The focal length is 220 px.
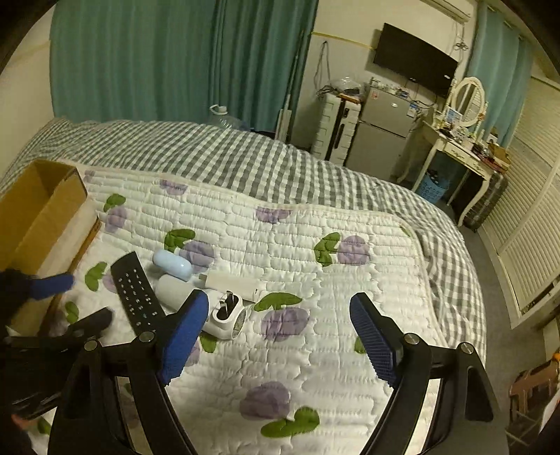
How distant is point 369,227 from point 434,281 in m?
0.115

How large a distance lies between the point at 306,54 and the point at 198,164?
1778mm

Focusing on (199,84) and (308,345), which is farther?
(199,84)

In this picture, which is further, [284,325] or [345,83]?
[345,83]

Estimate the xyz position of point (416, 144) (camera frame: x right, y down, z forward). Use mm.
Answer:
(1183, -785, 1477)

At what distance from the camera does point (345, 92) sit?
4.004 feet

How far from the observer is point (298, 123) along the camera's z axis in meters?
1.815

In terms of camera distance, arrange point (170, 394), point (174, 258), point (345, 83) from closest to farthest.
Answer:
point (170, 394), point (174, 258), point (345, 83)

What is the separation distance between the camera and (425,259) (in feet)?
0.769

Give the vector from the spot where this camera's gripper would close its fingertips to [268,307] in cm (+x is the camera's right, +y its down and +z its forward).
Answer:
(-1.3, 3.9, 8.8)

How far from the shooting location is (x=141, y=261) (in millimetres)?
232

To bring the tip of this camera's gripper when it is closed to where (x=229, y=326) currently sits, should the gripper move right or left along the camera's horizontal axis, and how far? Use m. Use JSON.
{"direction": "left", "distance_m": 0.044}

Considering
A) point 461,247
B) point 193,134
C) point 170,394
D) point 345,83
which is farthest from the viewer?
point 345,83

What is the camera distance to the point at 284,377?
152 millimetres

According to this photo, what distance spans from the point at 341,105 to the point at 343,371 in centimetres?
155.3

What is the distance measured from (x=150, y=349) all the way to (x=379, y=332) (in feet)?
0.291

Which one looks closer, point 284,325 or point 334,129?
point 284,325

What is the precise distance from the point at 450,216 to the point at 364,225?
2055 mm

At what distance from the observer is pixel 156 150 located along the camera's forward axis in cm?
31.4

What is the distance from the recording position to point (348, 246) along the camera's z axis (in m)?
0.254

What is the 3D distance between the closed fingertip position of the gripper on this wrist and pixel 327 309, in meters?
0.087

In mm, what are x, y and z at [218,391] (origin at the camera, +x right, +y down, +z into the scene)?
(-59, 149, 159)

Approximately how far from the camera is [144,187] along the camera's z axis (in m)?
0.254

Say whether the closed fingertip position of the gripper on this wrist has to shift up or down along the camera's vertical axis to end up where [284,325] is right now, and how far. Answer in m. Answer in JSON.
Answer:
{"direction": "down", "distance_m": 0.050}

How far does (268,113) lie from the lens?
1848 mm

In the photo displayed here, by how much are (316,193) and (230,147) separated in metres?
0.172

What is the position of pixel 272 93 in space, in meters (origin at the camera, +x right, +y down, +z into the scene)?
(-0.074, -1.311, 1.694)
